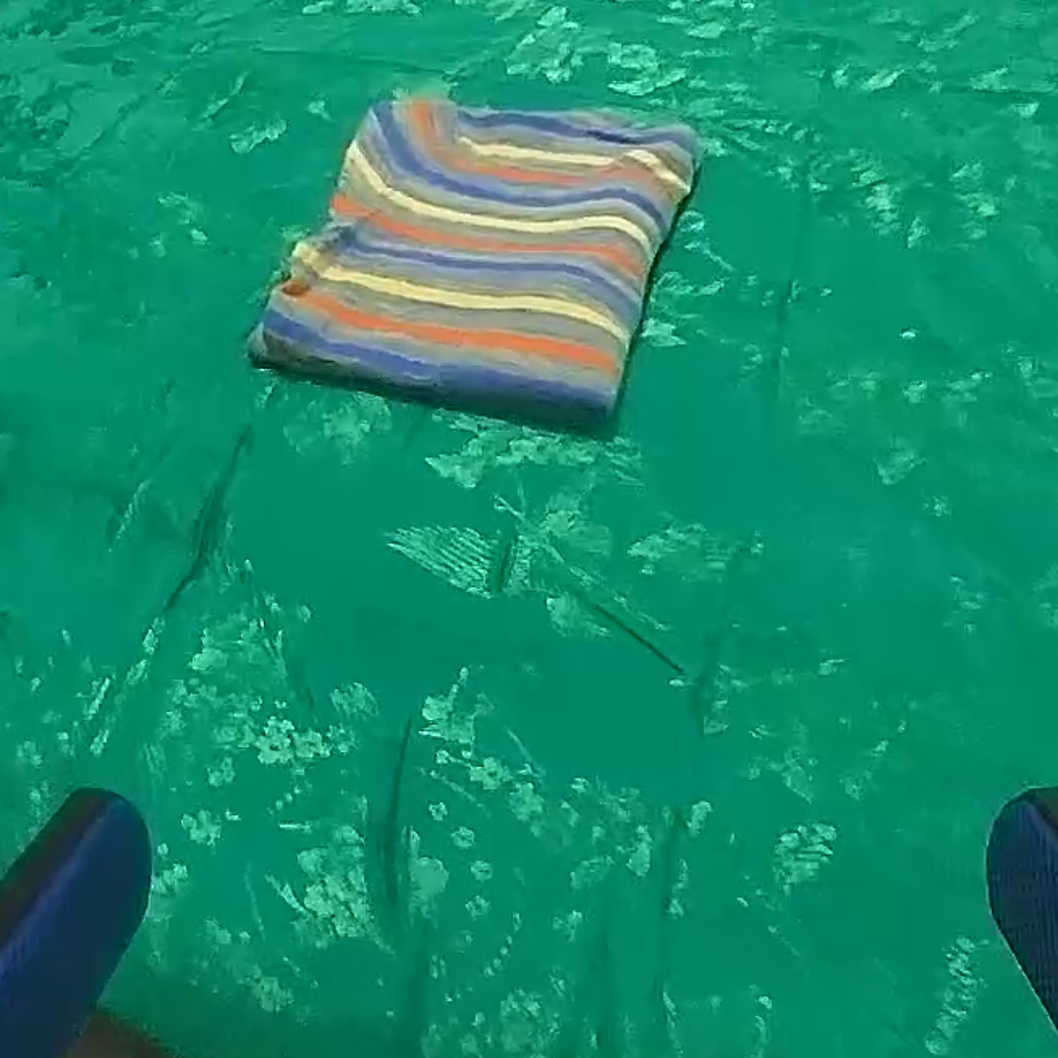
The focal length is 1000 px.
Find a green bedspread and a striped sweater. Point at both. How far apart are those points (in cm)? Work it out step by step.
Green bedspread: at (570, 787), depth ≈ 37.1 cm
Striped sweater: at (481, 261), depth ≈ 52.5 cm
Gap across the image ≈ 24.2 cm
Depth gap = 52.5 - 37.1 = 15.4 cm
Total distance = √(gap across the image² + depth gap²) = √(24.2² + 15.4²) = 28.7 cm
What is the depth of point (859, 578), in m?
0.439
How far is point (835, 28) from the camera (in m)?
0.800
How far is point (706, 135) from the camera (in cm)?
66.2
